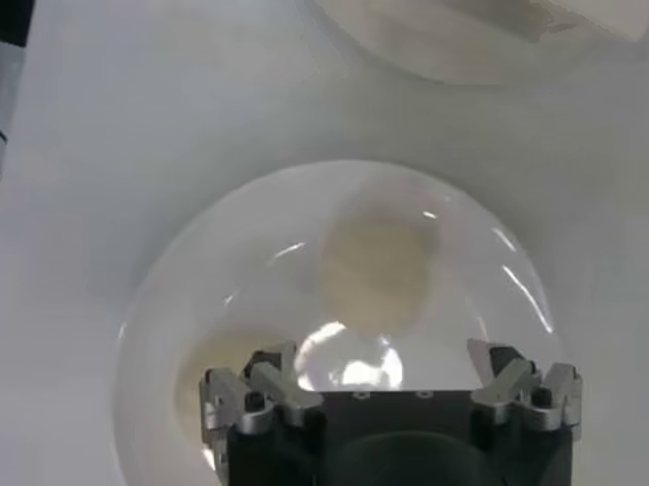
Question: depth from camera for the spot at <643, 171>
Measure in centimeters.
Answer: Approx. 33.6 centimeters

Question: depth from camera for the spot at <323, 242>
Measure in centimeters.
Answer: Approx. 30.3 centimeters

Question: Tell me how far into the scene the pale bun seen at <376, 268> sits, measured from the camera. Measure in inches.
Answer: Approx. 12.2 inches

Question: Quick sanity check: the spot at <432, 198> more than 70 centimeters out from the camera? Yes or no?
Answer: No

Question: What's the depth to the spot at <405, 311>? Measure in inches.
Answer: Approx. 12.3 inches

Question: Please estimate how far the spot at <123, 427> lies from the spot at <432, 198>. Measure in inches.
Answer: Approx. 9.9 inches

